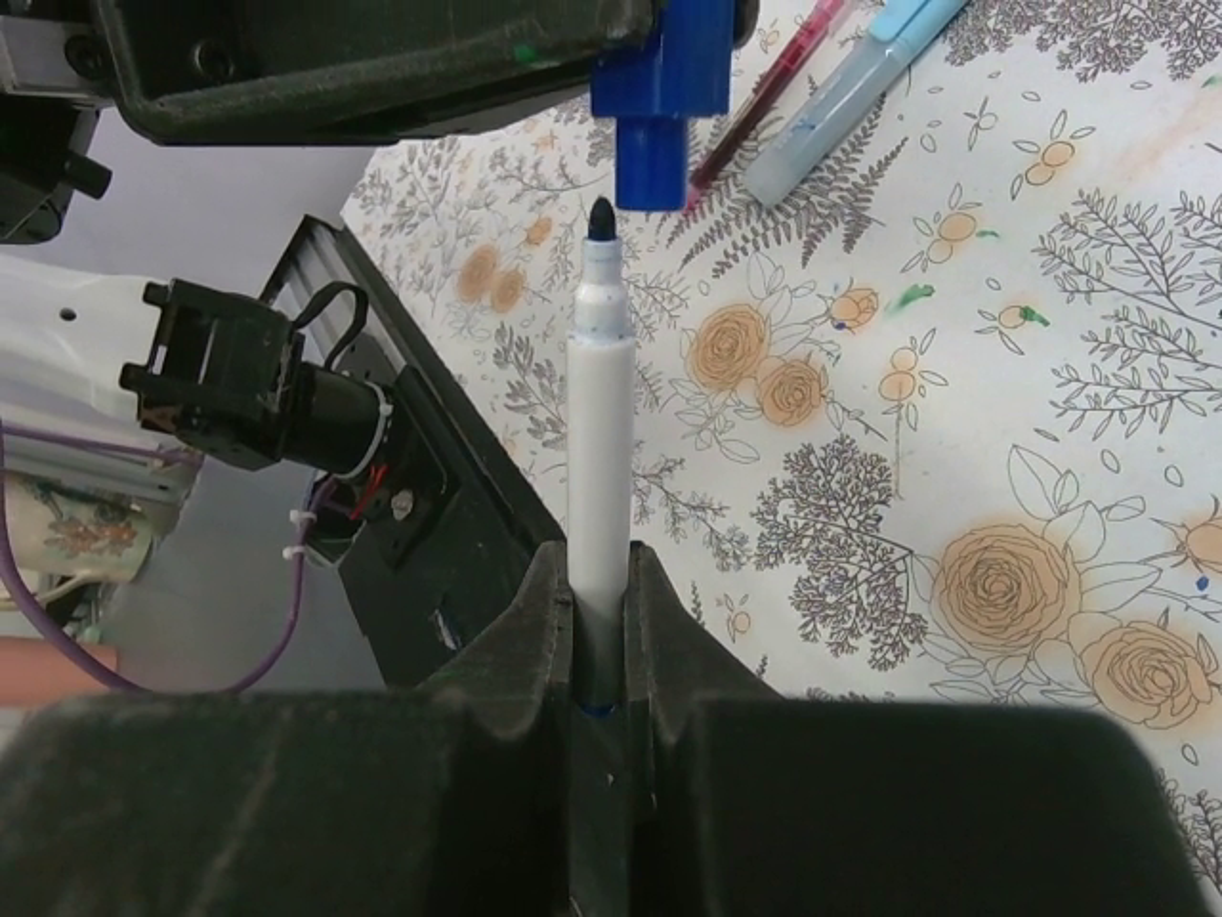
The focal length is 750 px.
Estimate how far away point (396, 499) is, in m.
0.453
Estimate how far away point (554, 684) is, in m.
0.081
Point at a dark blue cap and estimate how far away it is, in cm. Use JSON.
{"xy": [659, 86], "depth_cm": 8.1}
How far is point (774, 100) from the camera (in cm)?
34.1
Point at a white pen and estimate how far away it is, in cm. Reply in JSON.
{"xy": [600, 400], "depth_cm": 9.9}
